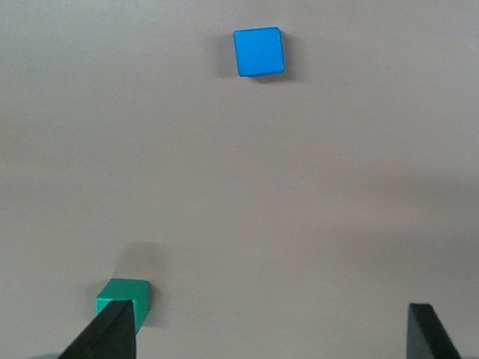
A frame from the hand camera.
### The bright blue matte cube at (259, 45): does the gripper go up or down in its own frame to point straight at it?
To aim directly at the bright blue matte cube at (259, 45), the end effector must shift, in its own frame, up.

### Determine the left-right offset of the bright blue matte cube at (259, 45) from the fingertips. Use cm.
Probably 3.6 cm to the left.

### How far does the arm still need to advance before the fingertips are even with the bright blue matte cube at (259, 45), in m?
The bright blue matte cube at (259, 45) is 0.356 m ahead.

